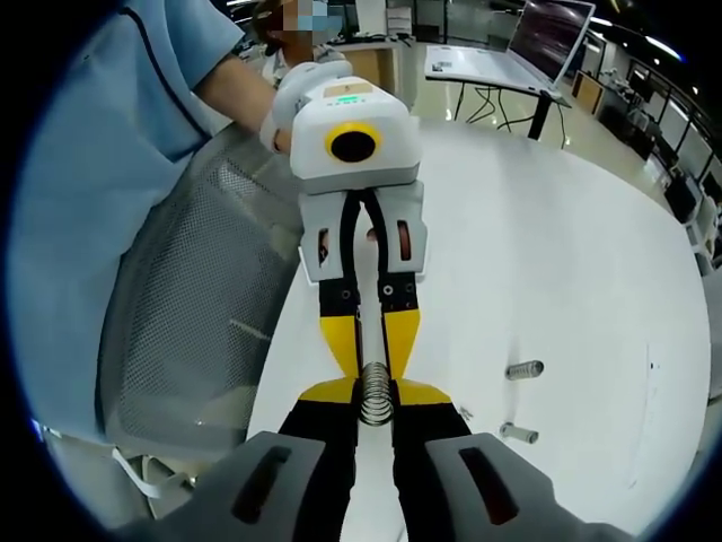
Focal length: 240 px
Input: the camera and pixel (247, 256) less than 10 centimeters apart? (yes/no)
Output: No
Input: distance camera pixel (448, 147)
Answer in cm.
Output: Approximately 37.7 centimeters
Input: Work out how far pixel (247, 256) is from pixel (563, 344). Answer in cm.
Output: Approximately 40.7 centimeters
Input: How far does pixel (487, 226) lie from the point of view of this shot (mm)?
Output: Approximately 290 millimeters
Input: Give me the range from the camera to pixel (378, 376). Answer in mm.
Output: Approximately 121 millimeters
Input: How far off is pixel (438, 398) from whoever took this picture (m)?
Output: Approximately 0.086 meters
